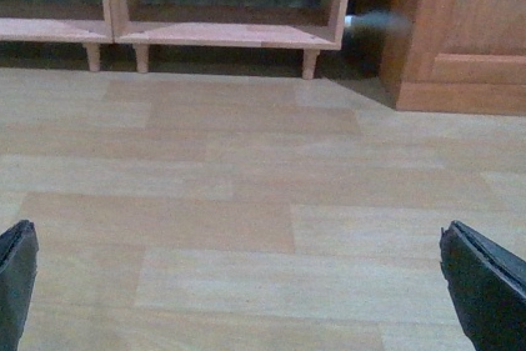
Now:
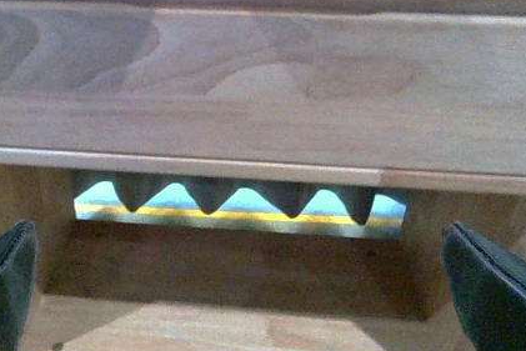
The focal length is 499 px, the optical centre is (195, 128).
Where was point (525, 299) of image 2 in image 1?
on the gripper
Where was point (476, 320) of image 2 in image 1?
on the gripper
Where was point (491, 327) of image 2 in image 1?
on the gripper
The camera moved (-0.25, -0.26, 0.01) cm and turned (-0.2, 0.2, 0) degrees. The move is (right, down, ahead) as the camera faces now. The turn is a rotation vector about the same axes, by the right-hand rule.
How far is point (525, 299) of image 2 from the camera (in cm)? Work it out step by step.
Same point in image 1: it moves with the camera, so can't triangulate
Depth ~ 7.8 cm
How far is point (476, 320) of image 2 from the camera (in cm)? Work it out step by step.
Same point in image 1: it moves with the camera, so can't triangulate
Depth ~ 8.9 cm
